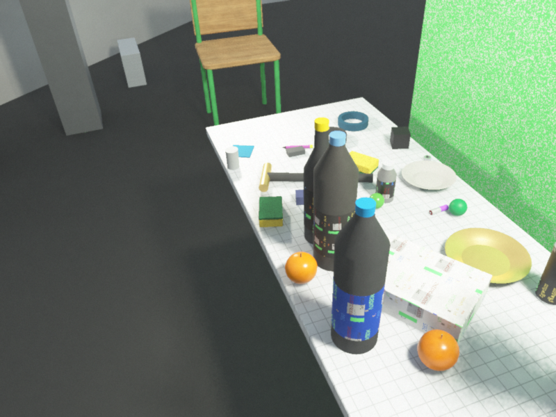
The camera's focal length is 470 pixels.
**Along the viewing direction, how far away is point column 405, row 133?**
4.6 feet

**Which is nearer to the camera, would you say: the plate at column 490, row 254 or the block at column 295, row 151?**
the plate

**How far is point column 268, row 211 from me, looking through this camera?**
3.8 feet

